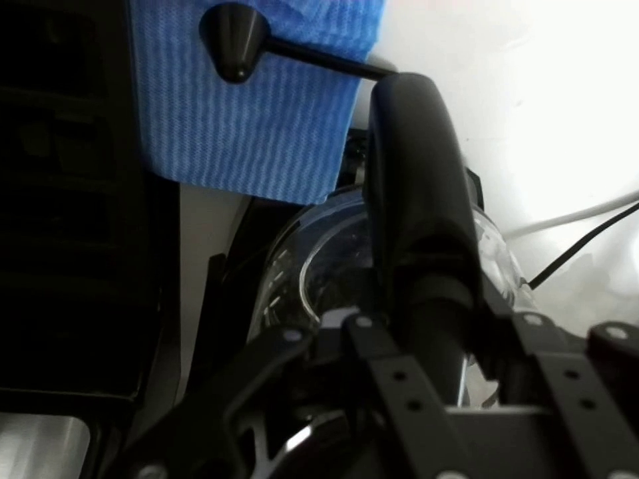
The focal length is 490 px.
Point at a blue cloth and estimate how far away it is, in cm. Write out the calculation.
Position in the image: (243, 140)
Opposite edges: (138, 102), (354, 102)
Apparent span = 354 - 138 = 216 px
Physical span ≈ 11.8 cm
Depth = focal length × physical span / apparent span = 490 × 11.8 / 216 = 26.8 cm
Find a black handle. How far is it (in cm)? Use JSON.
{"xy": [419, 159], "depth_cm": 16.5}
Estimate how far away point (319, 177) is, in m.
0.284
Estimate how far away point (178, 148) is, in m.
0.280
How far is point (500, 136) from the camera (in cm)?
31.2
